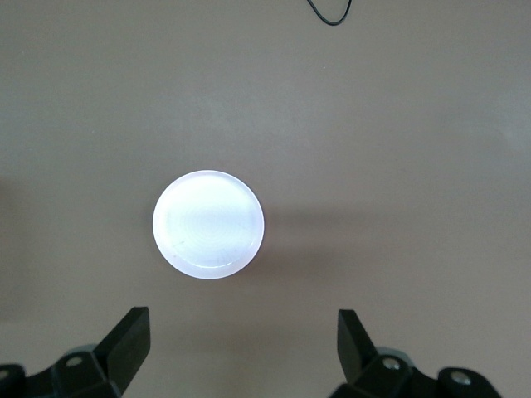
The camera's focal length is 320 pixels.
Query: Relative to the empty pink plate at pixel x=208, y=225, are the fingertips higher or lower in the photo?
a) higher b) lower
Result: b) lower
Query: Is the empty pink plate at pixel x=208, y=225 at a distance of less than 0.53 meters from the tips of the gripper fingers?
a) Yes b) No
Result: a) Yes
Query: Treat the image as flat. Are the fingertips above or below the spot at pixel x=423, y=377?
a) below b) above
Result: b) above
